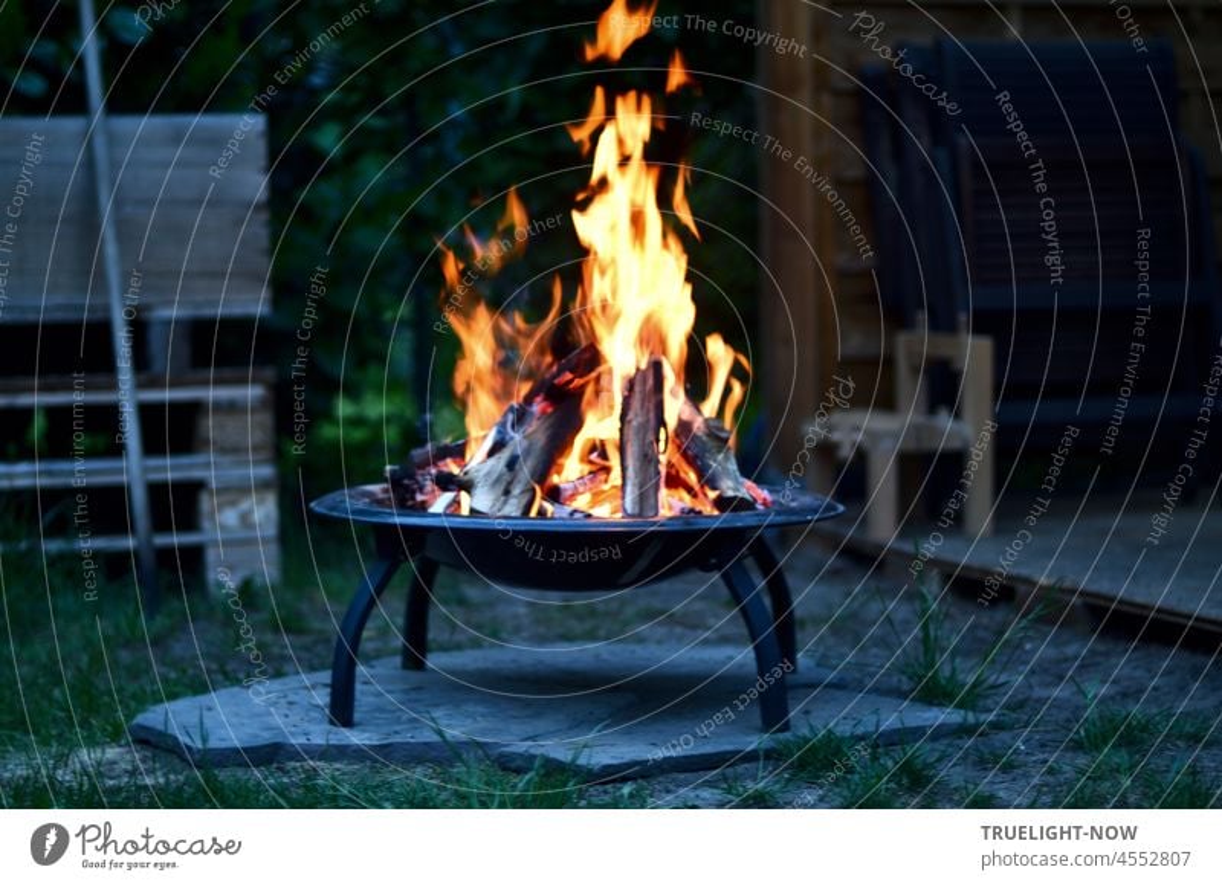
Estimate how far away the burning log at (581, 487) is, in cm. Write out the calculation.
Opposite edges: (546, 496), (609, 472)
True size ≈ 14.8 cm
Size in the image = √((609 - 546)² + (496 - 472)²) = 67 px
Focal length ≈ 1910 px
Distance = focal length · true size / size in the image = 1910 · 14.8 / 67 = 421.9 cm
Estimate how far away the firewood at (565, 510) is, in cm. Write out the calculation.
Opposite edges: (539, 507), (592, 516)
True size ≈ 11.4 cm
Size in the image = √((592 - 539)² + (516 - 507)²) = 54 px
Distance = focal length · true size / size in the image = 1910 · 11.4 / 54 = 403.2 cm
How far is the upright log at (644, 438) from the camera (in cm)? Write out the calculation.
Opposite edges: (648, 360), (647, 518)
True size ≈ 33.4 cm
Size in the image = √((648 - 647)² + (518 - 360)²) = 158 px
Distance = focal length · true size / size in the image = 1910 · 33.4 / 158 = 403.8 cm
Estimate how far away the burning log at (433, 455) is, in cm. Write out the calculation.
Opposite edges: (406, 460), (466, 447)
True size ≈ 14.0 cm
Size in the image = √((466 - 406)² + (460 - 447)²) = 61 px
Distance = focal length · true size / size in the image = 1910 · 14.0 / 61 = 438.4 cm
